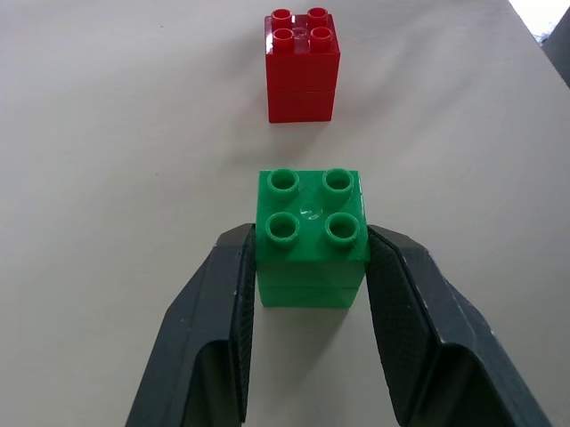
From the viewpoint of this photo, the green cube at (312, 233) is 89 mm away.
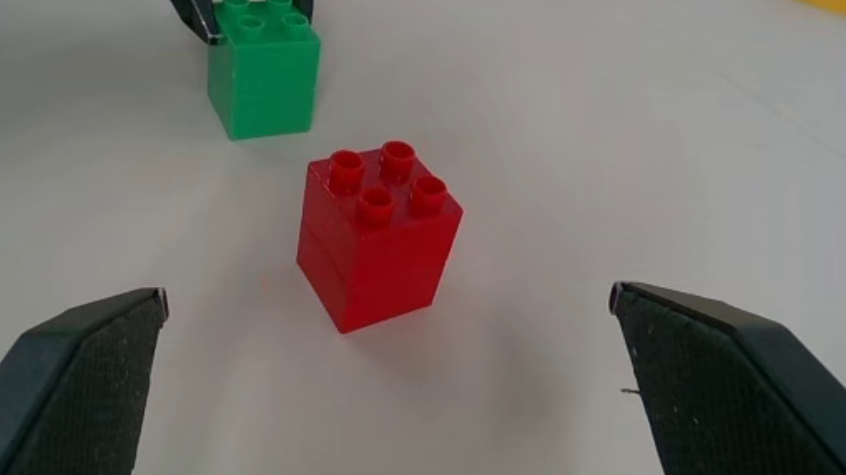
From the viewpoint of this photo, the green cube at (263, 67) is 218 mm away.
